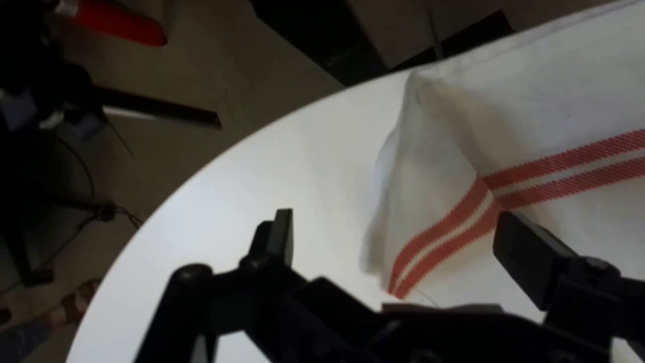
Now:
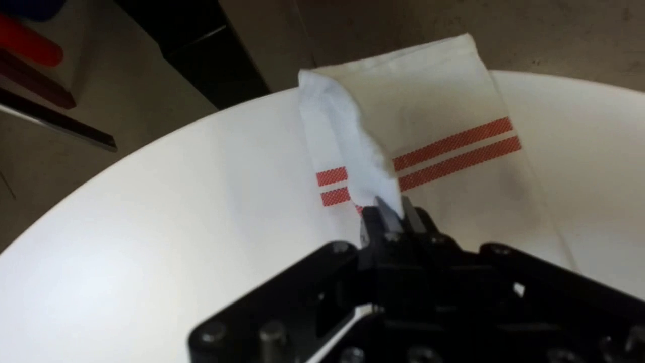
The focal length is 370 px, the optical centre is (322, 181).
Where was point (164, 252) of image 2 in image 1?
hidden
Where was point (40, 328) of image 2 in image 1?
hidden
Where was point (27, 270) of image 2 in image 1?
[157, 248]
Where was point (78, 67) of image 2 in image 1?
[166, 1]
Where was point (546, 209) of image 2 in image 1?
out of view
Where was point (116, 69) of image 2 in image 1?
[201, 1]
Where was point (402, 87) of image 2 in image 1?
[555, 72]
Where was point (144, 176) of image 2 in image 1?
[252, 167]
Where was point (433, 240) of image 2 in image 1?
on the gripper
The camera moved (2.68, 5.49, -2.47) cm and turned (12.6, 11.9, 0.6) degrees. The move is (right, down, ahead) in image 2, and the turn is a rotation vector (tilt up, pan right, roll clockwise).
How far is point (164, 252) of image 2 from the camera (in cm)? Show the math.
Match in image 1: hidden, so can't triangulate
Depth by eye ≈ 27.8 cm
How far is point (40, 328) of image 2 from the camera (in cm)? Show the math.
Match in image 1: hidden, so can't triangulate
Depth by eye ≈ 28.0 cm
